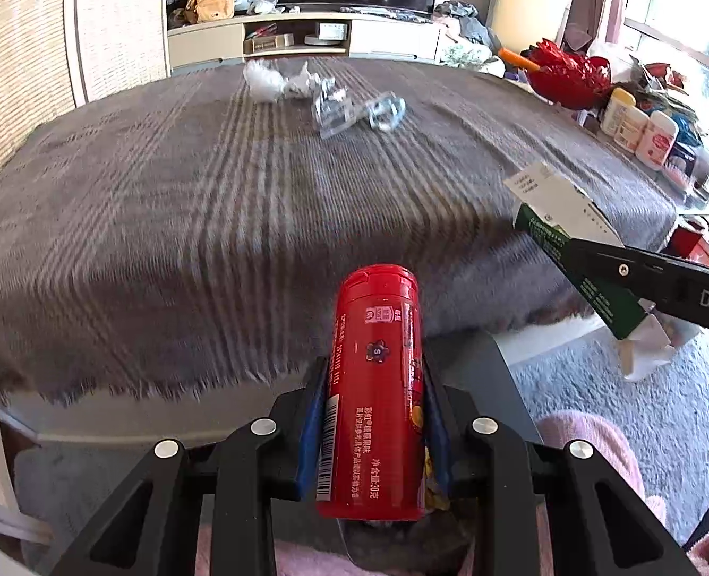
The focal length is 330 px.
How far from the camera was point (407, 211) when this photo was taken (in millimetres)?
178

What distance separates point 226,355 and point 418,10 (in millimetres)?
2095

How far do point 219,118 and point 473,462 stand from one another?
0.326 meters

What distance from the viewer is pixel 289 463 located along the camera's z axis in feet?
0.228

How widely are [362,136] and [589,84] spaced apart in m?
0.556

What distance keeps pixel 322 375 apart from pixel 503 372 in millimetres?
236

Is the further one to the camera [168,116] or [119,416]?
[119,416]

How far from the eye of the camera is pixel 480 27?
4.431ft

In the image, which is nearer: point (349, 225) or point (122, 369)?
point (349, 225)

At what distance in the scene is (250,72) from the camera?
0.877 feet

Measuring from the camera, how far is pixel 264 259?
0.523ft

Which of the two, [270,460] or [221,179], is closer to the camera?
[270,460]

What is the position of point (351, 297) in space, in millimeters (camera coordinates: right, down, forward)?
(-1, 3, 118)

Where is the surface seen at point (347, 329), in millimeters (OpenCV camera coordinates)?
(-3, 14, 110)

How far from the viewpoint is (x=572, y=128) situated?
372 mm

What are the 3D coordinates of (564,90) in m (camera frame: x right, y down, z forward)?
(0.406, -0.391, 0.458)

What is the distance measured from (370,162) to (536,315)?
25.5 cm

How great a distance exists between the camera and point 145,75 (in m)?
0.682

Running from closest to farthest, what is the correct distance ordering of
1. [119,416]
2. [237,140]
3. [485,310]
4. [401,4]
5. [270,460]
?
[270,460] → [237,140] → [485,310] → [119,416] → [401,4]

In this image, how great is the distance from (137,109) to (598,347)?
94.0 centimetres

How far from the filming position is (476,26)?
4.417ft

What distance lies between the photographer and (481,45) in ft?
4.396

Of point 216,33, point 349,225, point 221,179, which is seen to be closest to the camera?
point 349,225
